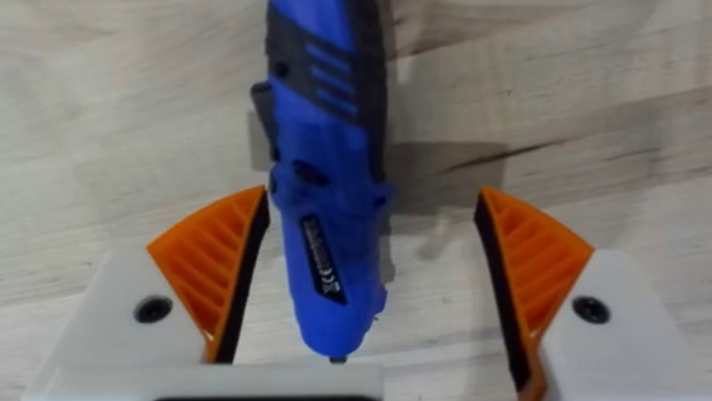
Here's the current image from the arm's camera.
depth margin the spot at [52, 96] over the spot at [271, 98]	5.3cm
depth margin the spot at [559, 190] over the blue screwdriver seen at [324, 185]	3.6cm
depth margin the spot at [110, 242] over the spot at [680, 219]	4.9cm
depth margin the spot at [564, 83] over the spot at [371, 35]	3.3cm
